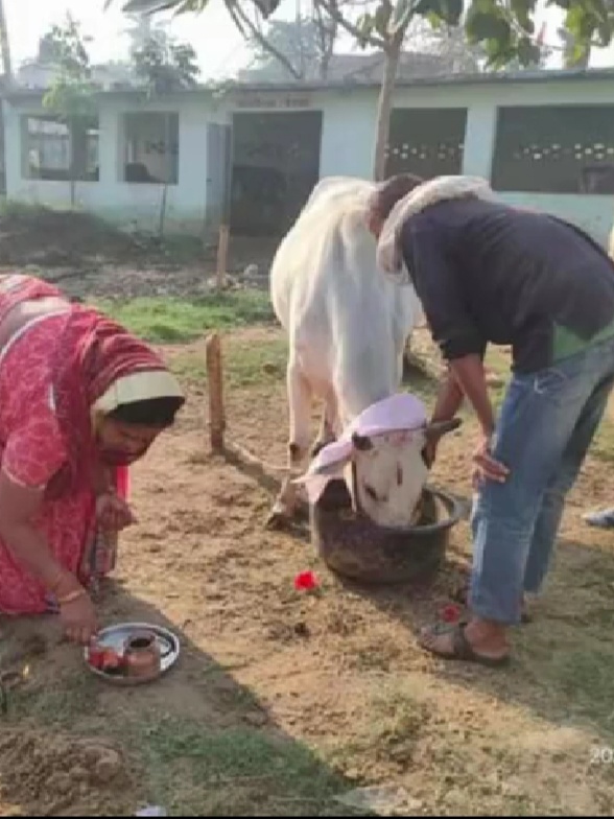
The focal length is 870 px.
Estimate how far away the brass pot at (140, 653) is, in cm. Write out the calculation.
Edge pixels: (142, 633), (142, 678)
Real size: about 13.5 cm
Size in the image = 678 - 633 = 45 px
Depth = focal length * real size / size in the image = 870 * 13.5 / 45 = 261.0 cm
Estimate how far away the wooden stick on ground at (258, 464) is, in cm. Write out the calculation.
Edge pixels: (219, 443), (290, 479)
Real size: about 42.4 cm
Size in the image = sqrt((290 - 219)^2 + (479 - 443)^2) = 80 px
Depth = focal length * real size / size in the image = 870 * 42.4 / 80 = 461.1 cm
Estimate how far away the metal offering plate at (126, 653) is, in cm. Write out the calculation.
Edge pixels: (83, 652), (181, 652)
Real size: about 30.8 cm
Size in the image = 181 - 83 = 98 px
Depth = focal length * real size / size in the image = 870 * 30.8 / 98 = 273.4 cm
